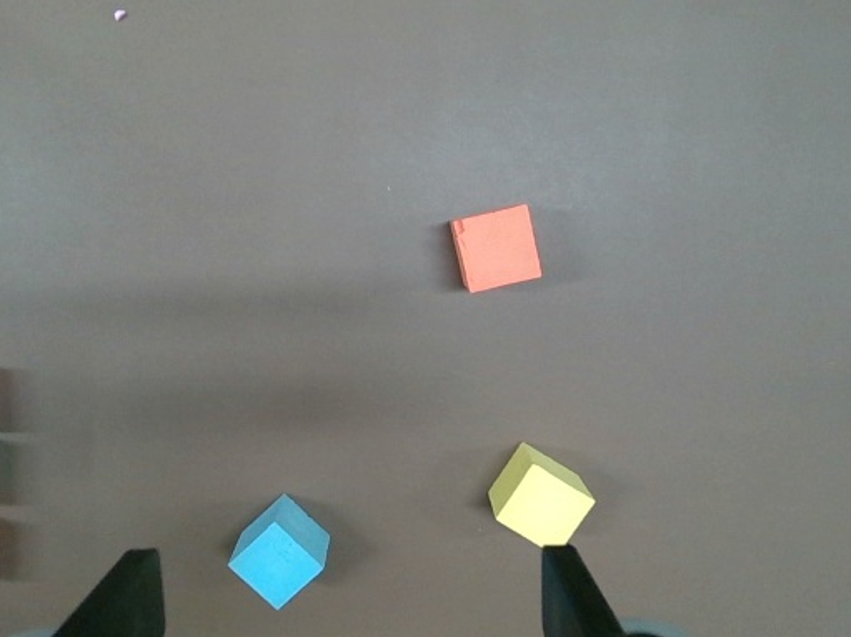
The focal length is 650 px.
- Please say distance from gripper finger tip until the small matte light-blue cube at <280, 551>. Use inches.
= 16.6
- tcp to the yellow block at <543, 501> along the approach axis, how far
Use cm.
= 36.4
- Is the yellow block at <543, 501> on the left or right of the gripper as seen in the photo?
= right
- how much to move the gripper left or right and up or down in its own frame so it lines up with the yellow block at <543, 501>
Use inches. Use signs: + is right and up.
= [5.4, -5.4]
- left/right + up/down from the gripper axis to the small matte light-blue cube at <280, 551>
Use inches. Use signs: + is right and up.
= [-3.4, -7.2]
